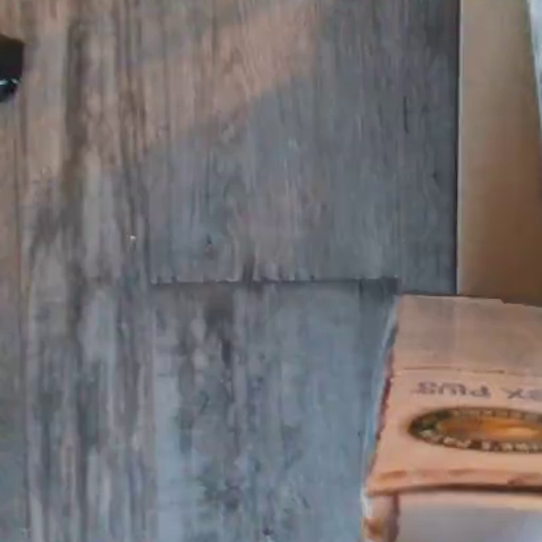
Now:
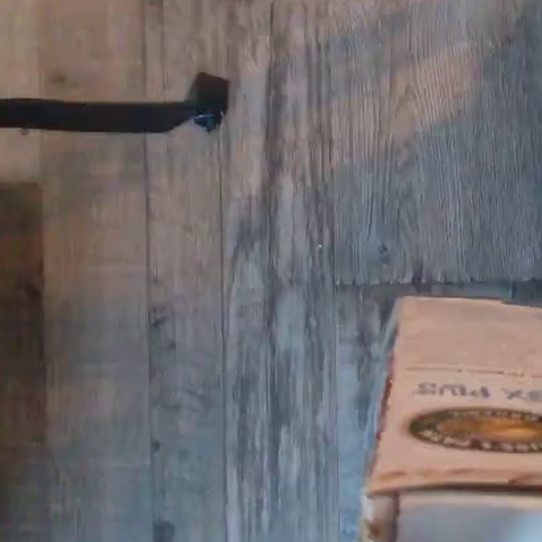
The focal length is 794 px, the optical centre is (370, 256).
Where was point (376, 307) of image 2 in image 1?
[199, 309]
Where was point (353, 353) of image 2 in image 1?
[173, 363]
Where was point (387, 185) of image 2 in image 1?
[212, 166]
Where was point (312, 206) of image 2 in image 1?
[123, 191]
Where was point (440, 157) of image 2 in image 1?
[273, 133]
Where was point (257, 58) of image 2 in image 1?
[56, 15]
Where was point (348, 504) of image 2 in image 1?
[170, 540]
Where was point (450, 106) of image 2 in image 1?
[283, 71]
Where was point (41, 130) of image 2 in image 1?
out of view
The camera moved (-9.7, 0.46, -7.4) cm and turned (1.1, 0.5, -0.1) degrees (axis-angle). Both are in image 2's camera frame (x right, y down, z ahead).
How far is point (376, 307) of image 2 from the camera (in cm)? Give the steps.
Same point in image 1: (199, 309)
Lens distortion: small
Corrected for the turn = (199, 309) rotated by (-1.1, -0.5, 0.1) degrees = (191, 324)
Disparity in x = 191 - 376 = -185 px
Pixels from centre = 191 - 370 = -179 px
Depth = (focal length × move right - pixels from centre × move ahead) / disparity = (794 × (-9.7) - (-179) × (-7.4)) / (-185) = (-7701.8 - 1324.6) / (-185) = -9026.4 / (-185) = 48.8 cm
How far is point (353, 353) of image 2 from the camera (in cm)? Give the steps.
Same point in image 1: (173, 363)
Lens distortion: small
Corrected for the turn = (173, 363) rotated by (-1.1, -0.5, 0.1) degrees = (165, 378)
Disparity in x = 165 - 353 = -188 px
Pixels from centre = 165 - 370 = -205 px
Depth = (focal length × move right - pixels from centre × move ahead) / disparity = (794 × (-9.7) - (-205) × (-7.4)) / (-188) = (-7701.8 - 1517) / (-188) = -9218.8 / (-188) = 49.0 cm
